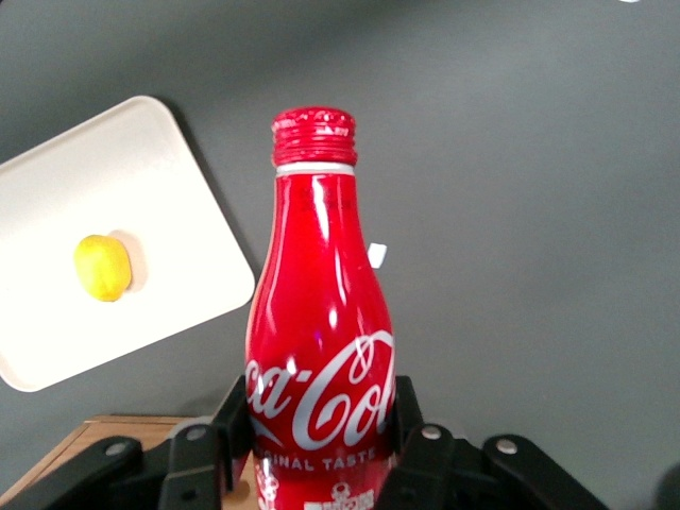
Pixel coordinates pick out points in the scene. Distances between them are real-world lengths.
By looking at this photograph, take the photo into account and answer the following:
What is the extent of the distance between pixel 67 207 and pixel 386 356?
51.2 centimetres

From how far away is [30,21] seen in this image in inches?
17.48

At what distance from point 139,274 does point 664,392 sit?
67.9 centimetres

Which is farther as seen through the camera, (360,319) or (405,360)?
(405,360)

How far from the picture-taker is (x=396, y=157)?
462mm

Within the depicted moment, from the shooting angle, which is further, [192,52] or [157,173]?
[157,173]

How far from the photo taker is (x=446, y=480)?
0.278 ft

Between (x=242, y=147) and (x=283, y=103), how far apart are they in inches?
2.64

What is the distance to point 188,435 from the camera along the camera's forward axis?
106mm

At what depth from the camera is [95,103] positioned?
0.461m

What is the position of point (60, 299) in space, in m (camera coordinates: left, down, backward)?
(0.363, 0.055, -0.517)

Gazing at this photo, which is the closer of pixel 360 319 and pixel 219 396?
pixel 360 319

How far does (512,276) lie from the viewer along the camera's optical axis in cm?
48.9

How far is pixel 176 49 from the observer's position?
0.445 meters

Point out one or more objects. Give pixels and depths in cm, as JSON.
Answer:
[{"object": "bottle", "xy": [317, 318], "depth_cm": 11.4}]

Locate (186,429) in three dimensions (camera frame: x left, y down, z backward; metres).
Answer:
(0.042, 0.046, -0.108)

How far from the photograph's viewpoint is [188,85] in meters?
0.453

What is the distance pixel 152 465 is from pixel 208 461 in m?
0.018
